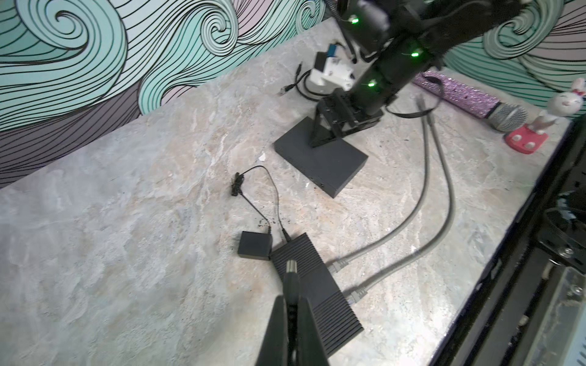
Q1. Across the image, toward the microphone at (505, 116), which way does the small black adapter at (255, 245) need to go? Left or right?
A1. right

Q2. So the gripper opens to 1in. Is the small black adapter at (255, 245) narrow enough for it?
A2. no

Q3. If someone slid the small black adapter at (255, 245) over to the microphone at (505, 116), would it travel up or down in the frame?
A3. up

